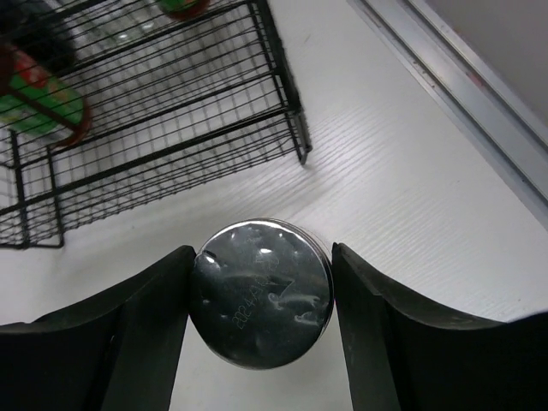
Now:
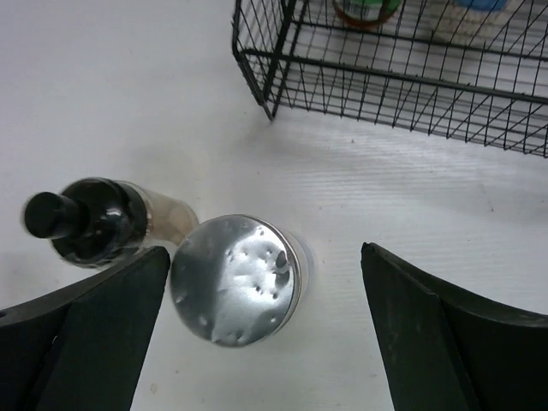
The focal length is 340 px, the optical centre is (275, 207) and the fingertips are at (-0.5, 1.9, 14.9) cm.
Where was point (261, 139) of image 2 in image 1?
[62, 266]
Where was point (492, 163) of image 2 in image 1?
[242, 185]
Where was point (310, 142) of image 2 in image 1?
[102, 247]
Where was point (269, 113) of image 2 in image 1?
[53, 245]
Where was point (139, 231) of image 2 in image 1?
out of view
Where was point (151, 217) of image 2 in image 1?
out of view
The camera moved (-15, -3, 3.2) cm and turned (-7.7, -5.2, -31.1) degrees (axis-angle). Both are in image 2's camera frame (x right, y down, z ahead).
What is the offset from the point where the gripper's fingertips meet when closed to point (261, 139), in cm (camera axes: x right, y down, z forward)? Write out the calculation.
In image 1: (62, 266)
Lens distortion: small
Without the rotation = (62, 266) rotated by (7.7, 5.2, 31.1) degrees = (112, 115)
Parallax in x = 112 − 261 = -149 px
Pixels from centre = 112 − 275 = -163 px
Depth = (focal length × move right − pixels from centre × move ahead) / parallax = (340 × (-15) − (-163) × 3.2) / (-149) = (-5100 − (-521.6)) / (-149) = -4578.4 / (-149) = 30.7 cm
Right of the camera = (x − centre x) × depth / focal length = (261 − 275) × 30.7 / 340 = -1.3 cm
Down from the camera = (y − centre y) × depth / focal length = (139 − 207) × 30.7 / 340 = -6.1 cm
Offset = (right, down, depth) − fingertips = (-1.3, -6.1, 30.7) − (-0.5, 1.9, 14.9) = (-0.8, -8.0, 15.8) cm
Between the fingers? no
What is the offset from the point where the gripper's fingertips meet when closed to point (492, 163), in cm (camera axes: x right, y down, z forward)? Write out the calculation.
In image 1: (242, 185)
Lens distortion: small
Without the rotation = (242, 185) rotated by (7.7, 5.2, 31.1) degrees = (300, 135)
Parallax in x = 300 − 492 = -192 px
Pixels from centre = 300 − 275 = 25 px
Depth = (focal length × move right − pixels from centre × move ahead) / parallax = (340 × (-15) − 25 × 3.2) / (-192) = (-5100 − 80) / (-192) = -5180 / (-192) = 27.0 cm
Right of the camera ≈ 17.5 cm
Down from the camera ≈ -3.5 cm
Offset = (right, down, depth) − fingertips = (17.5, -3.5, 27.0) − (-0.5, 1.9, 14.9) = (18.0, -5.4, 12.1) cm
Between the fingers? no
